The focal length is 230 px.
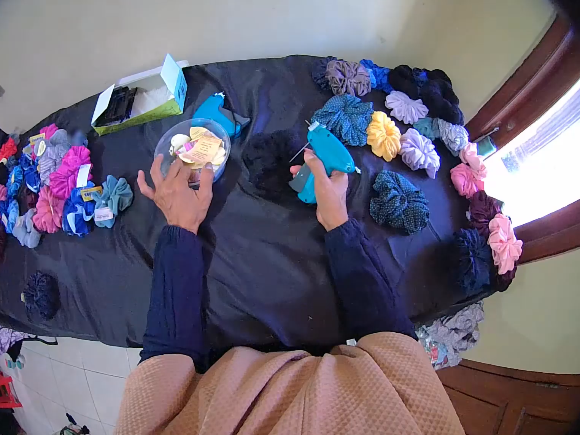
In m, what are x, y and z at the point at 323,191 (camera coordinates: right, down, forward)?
(0.053, -0.041, 0.367)

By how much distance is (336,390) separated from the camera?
216 mm

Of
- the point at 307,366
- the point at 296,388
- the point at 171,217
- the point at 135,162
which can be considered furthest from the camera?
the point at 135,162

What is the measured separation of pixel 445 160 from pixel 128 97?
2.777 ft

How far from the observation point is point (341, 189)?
0.38m

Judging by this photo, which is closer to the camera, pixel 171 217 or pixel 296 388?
pixel 296 388

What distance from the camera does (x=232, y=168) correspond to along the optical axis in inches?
17.26

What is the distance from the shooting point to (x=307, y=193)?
40.9 centimetres

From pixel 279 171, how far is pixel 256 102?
0.21 metres

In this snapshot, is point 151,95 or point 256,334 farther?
point 151,95

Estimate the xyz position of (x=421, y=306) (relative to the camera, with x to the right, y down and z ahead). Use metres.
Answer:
(0.283, 0.183, 0.413)

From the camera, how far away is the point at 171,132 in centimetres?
39.1

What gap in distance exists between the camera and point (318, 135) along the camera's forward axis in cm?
38.0

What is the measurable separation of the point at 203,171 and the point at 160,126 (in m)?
0.24

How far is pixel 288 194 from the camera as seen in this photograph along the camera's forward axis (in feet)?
1.40

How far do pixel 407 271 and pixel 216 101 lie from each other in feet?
1.82

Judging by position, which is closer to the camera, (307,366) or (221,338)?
(307,366)

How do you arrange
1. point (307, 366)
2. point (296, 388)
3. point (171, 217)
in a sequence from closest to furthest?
point (296, 388) < point (307, 366) < point (171, 217)

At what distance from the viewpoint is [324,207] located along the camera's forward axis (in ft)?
1.24

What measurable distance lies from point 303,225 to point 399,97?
457 millimetres

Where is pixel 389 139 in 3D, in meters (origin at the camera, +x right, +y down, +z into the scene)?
(0.224, -0.175, 0.469)

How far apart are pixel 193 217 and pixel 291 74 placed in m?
0.46

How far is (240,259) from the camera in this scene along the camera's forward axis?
1.299 ft
